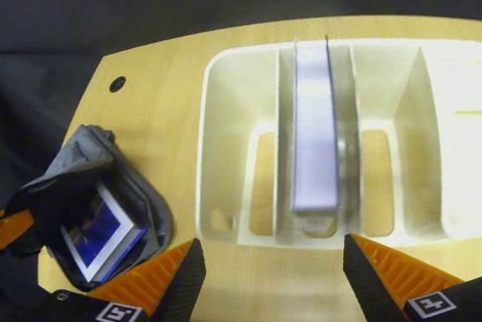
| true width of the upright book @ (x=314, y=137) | 2.8 centimetres |
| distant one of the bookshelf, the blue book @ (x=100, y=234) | the blue book |
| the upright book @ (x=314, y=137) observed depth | 17.0 centimetres |
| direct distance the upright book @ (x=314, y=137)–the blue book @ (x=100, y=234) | 40.1 centimetres |
